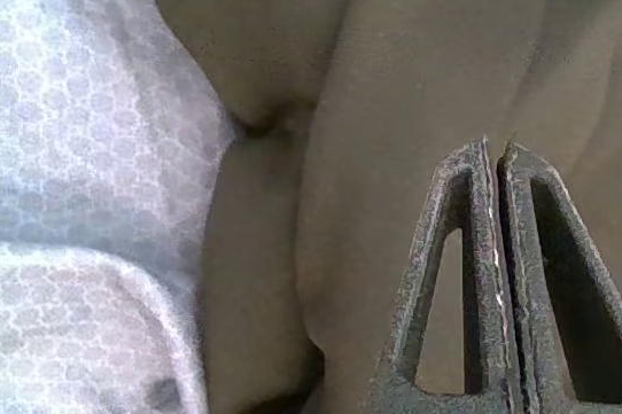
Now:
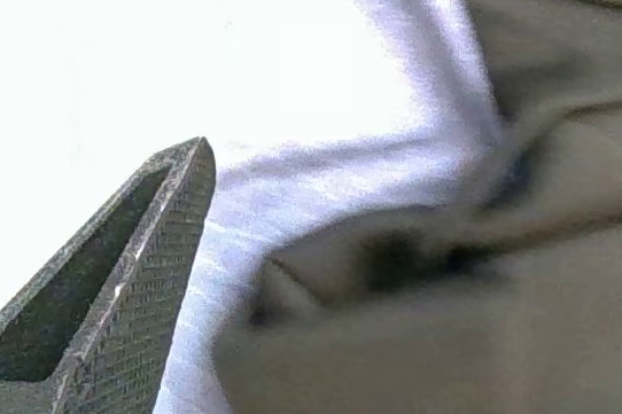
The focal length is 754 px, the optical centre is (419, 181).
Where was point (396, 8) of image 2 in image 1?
out of view
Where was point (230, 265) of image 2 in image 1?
out of view
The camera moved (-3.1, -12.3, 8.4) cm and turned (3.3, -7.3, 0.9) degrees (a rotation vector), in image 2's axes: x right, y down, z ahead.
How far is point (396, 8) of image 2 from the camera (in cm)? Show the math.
Match in image 1: out of view, so can't triangulate
Estimated depth ≈ 19.1 cm
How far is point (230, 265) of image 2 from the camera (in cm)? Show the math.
Match in image 1: out of view, so can't triangulate
Estimated depth ≈ 16.6 cm
